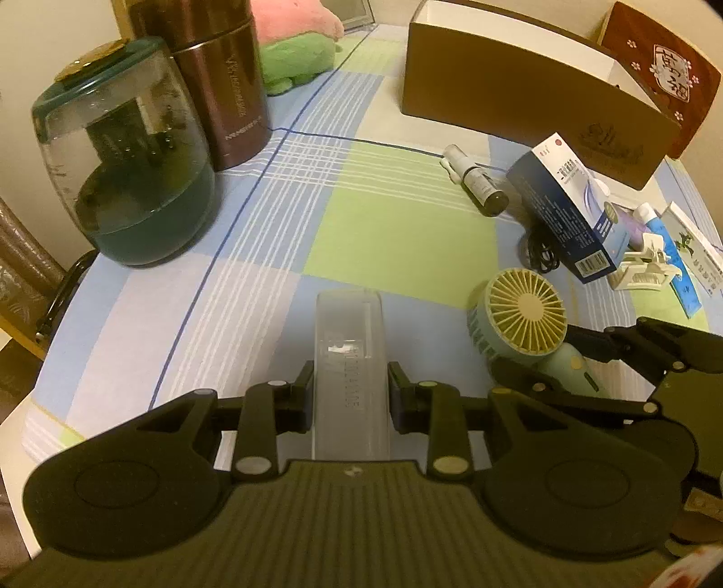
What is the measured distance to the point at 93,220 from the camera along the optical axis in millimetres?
179

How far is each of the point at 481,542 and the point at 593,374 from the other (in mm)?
189

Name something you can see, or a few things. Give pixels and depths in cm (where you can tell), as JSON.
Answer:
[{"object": "open brown cardboard box", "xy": [519, 100], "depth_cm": 29.1}, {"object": "clear rectangular plastic case", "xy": [349, 362]}, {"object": "checked bench", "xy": [397, 235], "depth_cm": 26.4}]

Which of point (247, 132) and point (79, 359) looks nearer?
point (79, 359)

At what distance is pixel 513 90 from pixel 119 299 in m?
0.423

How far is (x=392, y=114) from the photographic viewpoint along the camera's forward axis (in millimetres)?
356

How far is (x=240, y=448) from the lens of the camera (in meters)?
0.066

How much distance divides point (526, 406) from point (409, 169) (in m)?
0.267

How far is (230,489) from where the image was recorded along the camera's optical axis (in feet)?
0.176

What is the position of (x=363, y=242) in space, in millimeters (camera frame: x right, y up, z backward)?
(8, 35, -259)

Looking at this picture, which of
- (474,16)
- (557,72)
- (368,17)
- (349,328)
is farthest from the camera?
(368,17)

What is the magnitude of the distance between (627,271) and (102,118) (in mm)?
399

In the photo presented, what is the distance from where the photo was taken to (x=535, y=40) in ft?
1.244

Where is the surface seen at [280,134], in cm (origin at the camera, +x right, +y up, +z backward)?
(-7.9, 16.5, -33.4)

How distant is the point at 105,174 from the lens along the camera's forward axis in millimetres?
159

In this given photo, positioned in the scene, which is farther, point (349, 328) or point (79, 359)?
point (79, 359)

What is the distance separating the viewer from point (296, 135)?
1.093ft

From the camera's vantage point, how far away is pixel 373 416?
12.1 cm
